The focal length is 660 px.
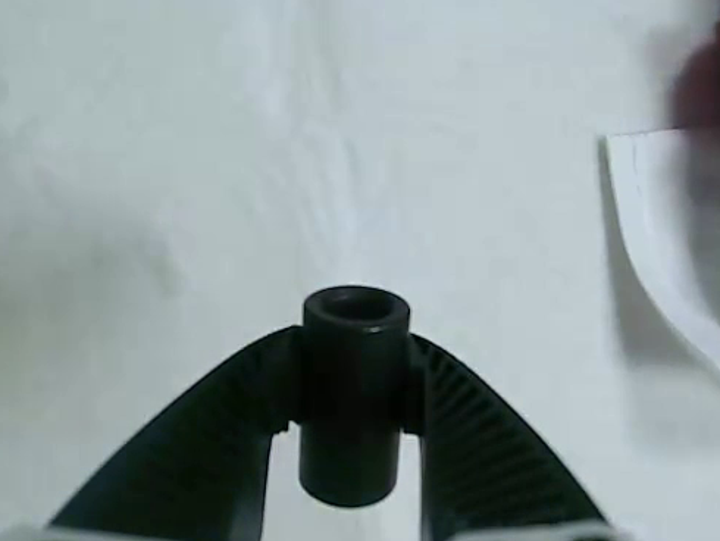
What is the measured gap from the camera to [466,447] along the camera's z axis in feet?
0.329

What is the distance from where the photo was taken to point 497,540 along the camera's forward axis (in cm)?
8.0

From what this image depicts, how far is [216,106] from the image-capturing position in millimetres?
239

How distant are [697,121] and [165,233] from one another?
0.203 m

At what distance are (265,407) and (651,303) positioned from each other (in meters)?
0.184

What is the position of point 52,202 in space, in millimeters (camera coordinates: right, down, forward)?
(-107, -24, 232)

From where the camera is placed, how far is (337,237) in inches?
9.44

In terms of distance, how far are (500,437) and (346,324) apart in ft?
0.110

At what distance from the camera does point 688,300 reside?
0.246 meters

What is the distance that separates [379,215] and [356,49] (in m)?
0.062

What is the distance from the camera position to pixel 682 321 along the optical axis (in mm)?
246

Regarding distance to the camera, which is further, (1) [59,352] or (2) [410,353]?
(1) [59,352]

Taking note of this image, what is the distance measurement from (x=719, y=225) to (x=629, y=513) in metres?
0.111

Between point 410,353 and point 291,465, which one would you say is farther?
point 291,465

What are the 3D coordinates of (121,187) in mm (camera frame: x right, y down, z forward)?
(-84, -29, 234)

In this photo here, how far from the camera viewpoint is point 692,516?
9.61 inches

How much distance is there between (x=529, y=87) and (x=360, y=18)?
6.8cm

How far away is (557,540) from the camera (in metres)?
0.080

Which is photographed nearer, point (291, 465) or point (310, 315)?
point (310, 315)

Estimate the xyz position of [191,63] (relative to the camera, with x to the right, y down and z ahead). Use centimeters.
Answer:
(-6.1, -7.4, 23.9)

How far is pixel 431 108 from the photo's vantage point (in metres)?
0.245
